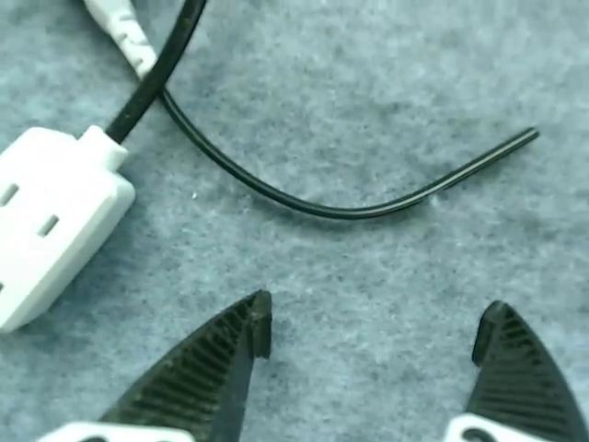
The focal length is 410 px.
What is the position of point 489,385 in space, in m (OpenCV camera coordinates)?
(0.041, 0.036, 0.092)

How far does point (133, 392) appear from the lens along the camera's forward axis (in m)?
0.08

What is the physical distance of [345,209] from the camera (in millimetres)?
123

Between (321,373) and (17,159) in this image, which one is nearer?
(17,159)

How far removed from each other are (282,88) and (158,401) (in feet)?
0.29

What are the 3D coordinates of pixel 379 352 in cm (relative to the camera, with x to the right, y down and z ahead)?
(2.3, 3.9, 12.5)

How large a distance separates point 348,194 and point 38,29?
104mm

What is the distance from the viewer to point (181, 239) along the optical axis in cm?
12.4

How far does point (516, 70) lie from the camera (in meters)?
0.13

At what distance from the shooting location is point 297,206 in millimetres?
121

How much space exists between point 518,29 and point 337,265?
0.09 meters

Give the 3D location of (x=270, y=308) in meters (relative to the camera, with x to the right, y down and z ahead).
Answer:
(-0.009, 0.023, 0.109)

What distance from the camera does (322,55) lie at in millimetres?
124

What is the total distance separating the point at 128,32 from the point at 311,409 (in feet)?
0.39

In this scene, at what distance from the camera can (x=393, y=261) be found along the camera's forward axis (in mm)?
126

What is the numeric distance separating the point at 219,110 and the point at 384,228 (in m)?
0.06

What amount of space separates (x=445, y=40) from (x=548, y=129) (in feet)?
0.14

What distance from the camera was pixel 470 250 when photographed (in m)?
0.13

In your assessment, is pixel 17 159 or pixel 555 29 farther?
pixel 555 29

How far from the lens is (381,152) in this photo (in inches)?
4.92
